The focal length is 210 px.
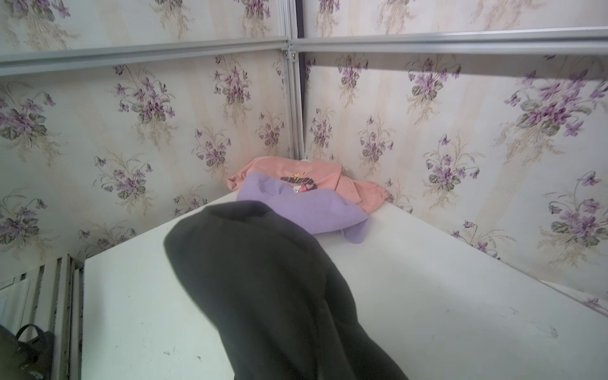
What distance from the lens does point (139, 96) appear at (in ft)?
1.702

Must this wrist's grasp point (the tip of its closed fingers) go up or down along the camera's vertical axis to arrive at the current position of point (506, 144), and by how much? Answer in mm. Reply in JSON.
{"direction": "up", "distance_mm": 133}

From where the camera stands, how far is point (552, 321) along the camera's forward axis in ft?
1.189

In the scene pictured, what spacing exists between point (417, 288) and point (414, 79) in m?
0.448

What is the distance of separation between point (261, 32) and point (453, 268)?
78.0 centimetres

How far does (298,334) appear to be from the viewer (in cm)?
7.4

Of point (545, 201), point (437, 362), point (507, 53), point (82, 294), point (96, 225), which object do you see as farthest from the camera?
point (96, 225)

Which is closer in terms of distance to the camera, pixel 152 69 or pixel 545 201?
pixel 545 201

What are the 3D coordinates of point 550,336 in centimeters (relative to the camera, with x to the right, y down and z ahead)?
(39.4, 22.6, 34.6)

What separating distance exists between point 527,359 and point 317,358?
46.4 centimetres

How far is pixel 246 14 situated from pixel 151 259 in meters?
0.660

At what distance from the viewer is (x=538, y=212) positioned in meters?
0.424

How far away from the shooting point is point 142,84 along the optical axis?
51.4cm

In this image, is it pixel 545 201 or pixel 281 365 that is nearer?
pixel 281 365

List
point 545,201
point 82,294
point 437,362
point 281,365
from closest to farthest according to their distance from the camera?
point 281,365
point 437,362
point 545,201
point 82,294

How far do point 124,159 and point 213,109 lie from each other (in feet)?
0.854

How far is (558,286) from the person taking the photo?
0.427 m

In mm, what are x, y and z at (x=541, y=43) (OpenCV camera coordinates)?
(348, -203, 318)

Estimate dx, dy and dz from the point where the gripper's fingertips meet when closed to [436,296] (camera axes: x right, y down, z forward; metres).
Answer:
(0.245, 0.143, 0.312)

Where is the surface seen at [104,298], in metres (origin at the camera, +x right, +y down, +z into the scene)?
(-0.412, 0.209, 0.431)

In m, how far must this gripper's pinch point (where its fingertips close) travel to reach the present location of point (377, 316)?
0.354

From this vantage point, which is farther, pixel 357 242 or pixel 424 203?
pixel 424 203

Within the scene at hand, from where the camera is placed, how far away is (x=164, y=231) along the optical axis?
0.579 meters

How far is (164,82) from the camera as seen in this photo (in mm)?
541

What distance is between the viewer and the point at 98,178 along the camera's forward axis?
52.2 centimetres

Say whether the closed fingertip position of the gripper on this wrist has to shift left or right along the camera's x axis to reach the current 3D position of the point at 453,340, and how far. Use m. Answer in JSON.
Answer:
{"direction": "right", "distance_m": 0.238}

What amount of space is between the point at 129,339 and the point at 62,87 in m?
0.481
